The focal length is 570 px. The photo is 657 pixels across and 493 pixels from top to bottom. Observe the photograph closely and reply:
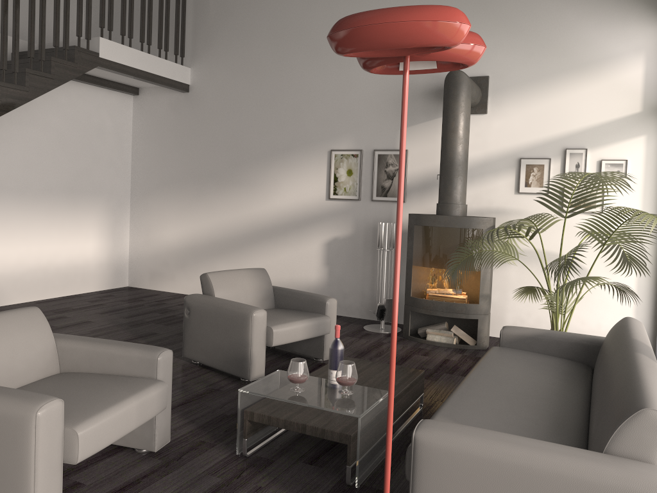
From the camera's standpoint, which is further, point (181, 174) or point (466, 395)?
point (181, 174)

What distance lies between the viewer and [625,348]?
2.67m

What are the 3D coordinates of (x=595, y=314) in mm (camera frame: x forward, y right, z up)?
(5449, 2561, -860)

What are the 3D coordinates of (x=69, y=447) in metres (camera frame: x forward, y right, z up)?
(2.22, -1.01, -0.87)

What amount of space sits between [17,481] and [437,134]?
4.99m

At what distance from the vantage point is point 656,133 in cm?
520

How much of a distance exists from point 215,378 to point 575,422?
253 centimetres

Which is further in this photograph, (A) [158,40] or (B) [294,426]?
(A) [158,40]

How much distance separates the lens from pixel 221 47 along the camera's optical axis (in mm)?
7283

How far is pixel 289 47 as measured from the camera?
6.85 meters

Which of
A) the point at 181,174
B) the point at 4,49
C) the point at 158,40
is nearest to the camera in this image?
the point at 4,49

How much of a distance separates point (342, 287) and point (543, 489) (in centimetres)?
480

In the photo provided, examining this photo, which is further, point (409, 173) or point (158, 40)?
point (158, 40)

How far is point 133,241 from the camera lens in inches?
315

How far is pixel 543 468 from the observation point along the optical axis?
184cm

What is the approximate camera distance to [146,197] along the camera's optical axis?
25.9ft

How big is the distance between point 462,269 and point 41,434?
11.6ft

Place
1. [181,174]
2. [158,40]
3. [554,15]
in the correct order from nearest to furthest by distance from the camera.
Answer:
[554,15] → [158,40] → [181,174]

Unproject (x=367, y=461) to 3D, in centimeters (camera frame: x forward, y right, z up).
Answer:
(274, 19, -114)

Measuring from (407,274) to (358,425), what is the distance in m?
3.10

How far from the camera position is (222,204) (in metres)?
7.32

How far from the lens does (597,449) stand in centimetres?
200

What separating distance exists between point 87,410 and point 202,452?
80 centimetres
